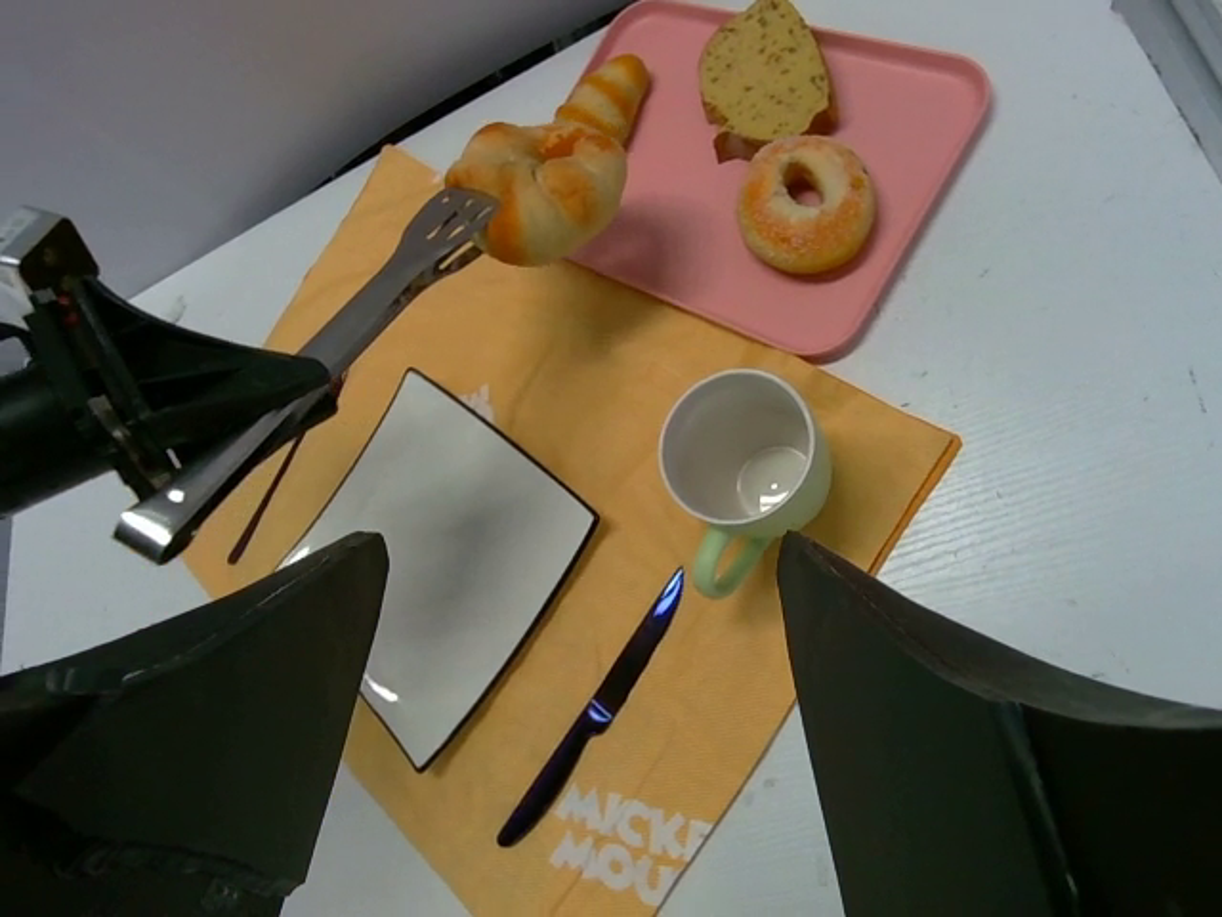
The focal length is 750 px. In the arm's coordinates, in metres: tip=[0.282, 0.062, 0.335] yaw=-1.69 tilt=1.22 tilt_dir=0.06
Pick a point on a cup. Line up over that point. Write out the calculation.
Cup: pixel (745, 457)
Spot straight below the gripper: (844, 646)
Gap right in the picture ≈ -0.047 m
Gap up in the picture ≈ 0.114 m
Picture right, in the arm's axes = (cos(yaw), sin(yaw)) = (cos(-1.69), sin(-1.69)) = (-0.119, -0.993)
Picture up, in the arm's axes = (-sin(yaw), cos(yaw)) = (0.993, -0.119)
Move = gap right * picture right + gap up * picture up = -0.047 * (-0.119, -0.993) + 0.114 * (0.993, -0.119) = (0.119, 0.033) m
Target = tip + move = (0.282, 0.062) + (0.119, 0.033) = (0.401, 0.095) m
Distance to move = sqrt(0.119^2 + 0.033^2) = 0.123 m
Lined up to begin with (within 0.02 m)? 0.123 >= 0.02, so no
